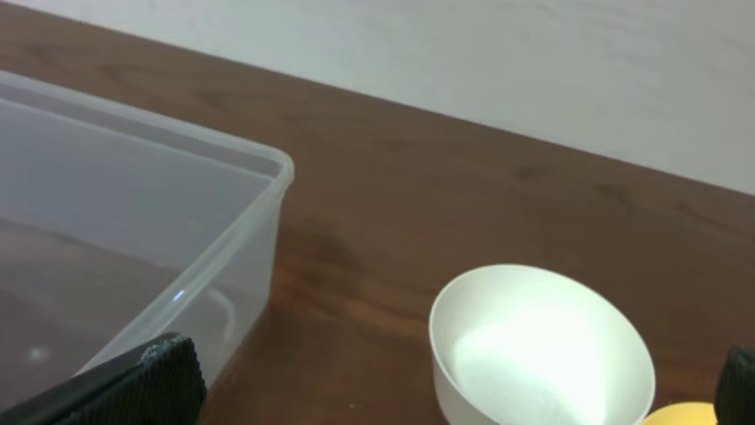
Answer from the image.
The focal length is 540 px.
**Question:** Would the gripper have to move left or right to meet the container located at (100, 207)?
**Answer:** left

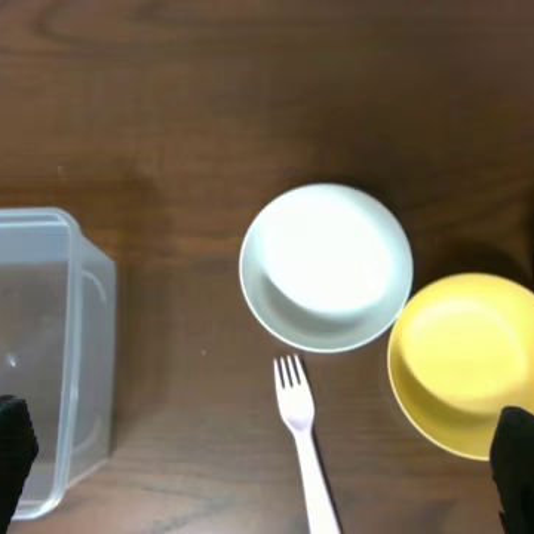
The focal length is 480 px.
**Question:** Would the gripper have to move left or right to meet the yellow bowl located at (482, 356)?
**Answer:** right

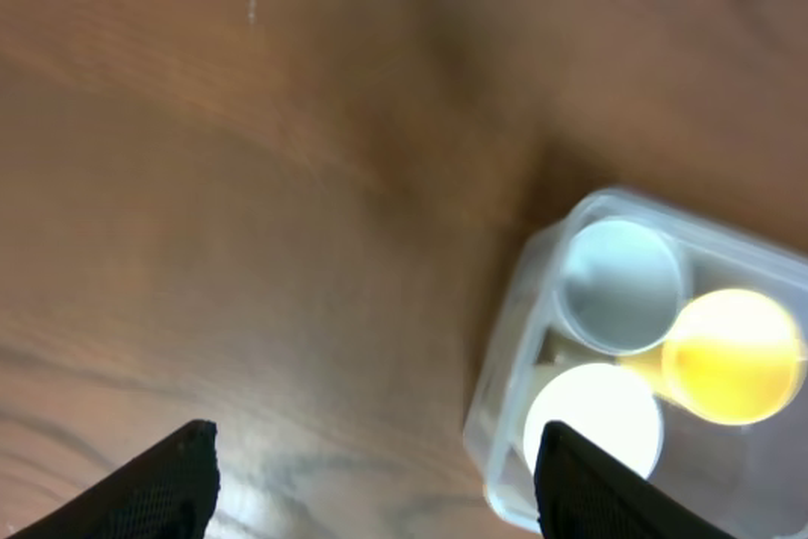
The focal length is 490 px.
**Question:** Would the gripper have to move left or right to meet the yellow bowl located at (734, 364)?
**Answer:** right

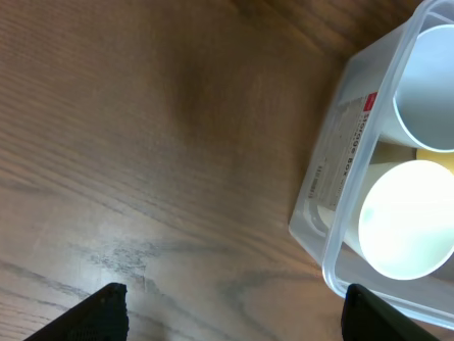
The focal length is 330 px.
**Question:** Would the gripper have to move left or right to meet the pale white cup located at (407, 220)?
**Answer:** right

